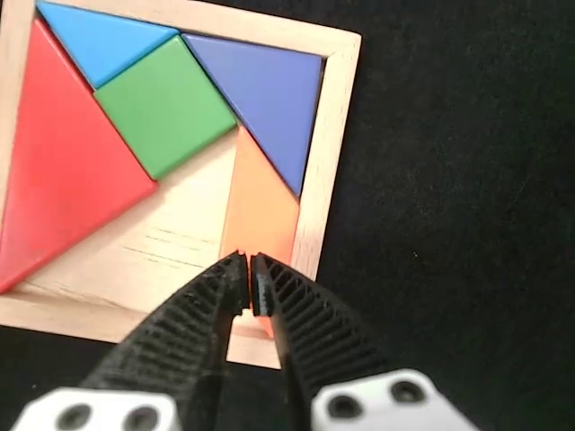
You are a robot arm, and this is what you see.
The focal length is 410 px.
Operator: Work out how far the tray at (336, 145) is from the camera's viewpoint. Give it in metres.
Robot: The depth is 0.145 metres.
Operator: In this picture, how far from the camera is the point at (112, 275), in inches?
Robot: Roughly 6.0 inches.
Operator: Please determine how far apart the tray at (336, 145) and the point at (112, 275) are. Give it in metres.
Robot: About 0.096 metres.
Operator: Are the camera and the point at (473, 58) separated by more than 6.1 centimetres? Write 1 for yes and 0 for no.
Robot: 1
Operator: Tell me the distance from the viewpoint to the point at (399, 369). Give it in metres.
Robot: Depth: 0.083 metres.
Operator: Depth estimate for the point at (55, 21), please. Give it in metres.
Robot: 0.142 metres from the camera.
